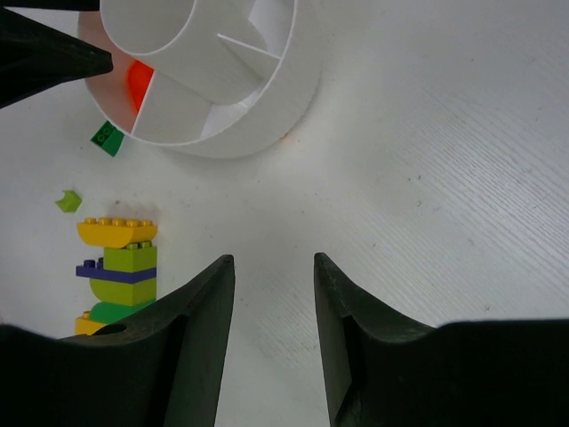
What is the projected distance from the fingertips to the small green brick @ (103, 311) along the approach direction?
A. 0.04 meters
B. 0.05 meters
B
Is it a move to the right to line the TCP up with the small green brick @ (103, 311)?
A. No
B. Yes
A
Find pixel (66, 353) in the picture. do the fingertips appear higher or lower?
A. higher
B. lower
A
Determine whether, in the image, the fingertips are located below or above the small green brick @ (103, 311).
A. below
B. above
B
